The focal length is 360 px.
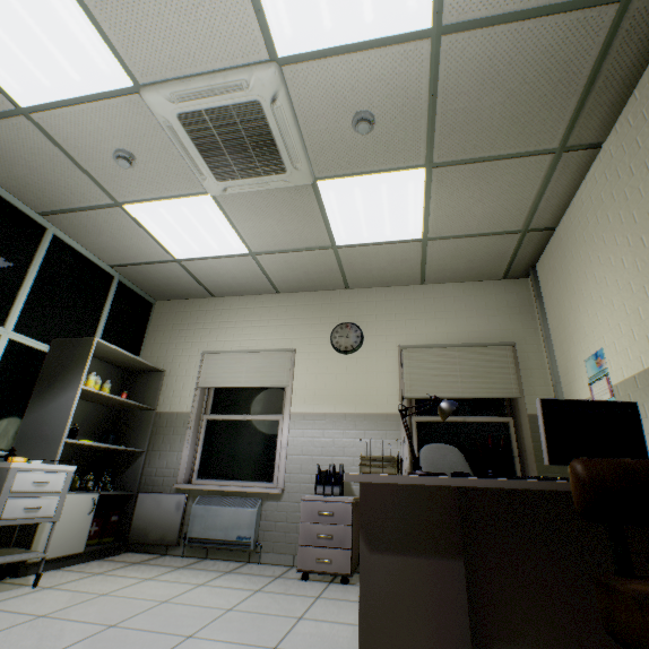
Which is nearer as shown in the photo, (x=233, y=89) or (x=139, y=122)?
(x=233, y=89)

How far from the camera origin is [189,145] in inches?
114

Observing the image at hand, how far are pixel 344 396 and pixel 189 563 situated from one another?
2379mm

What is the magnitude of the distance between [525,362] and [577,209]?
68.5 inches

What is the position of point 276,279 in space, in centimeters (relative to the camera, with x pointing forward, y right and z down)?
(487, -64, -60)

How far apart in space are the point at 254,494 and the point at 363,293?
2.85 m

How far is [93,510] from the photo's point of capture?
365 centimetres

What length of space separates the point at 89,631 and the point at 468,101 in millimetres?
4038

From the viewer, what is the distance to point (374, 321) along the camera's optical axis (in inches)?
187

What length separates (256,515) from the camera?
3.98 meters

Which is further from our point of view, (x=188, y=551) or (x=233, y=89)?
(x=188, y=551)

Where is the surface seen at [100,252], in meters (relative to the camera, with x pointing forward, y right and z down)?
(4.49, -2.74, -0.88)

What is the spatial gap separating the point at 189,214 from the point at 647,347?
3993 mm

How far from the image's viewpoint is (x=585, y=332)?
3134 millimetres

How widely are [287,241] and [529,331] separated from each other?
9.97 ft

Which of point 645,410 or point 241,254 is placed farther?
point 241,254

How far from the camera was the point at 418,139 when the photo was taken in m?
2.80

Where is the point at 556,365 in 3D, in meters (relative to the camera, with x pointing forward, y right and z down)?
(3.75, 2.45, 0.43)

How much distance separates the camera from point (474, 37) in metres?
2.15

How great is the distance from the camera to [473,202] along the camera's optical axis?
3379 millimetres

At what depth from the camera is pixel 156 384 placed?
4835 millimetres

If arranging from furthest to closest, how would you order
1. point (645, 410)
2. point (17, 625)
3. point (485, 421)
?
point (485, 421) → point (645, 410) → point (17, 625)

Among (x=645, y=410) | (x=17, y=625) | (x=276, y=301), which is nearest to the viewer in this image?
(x=17, y=625)
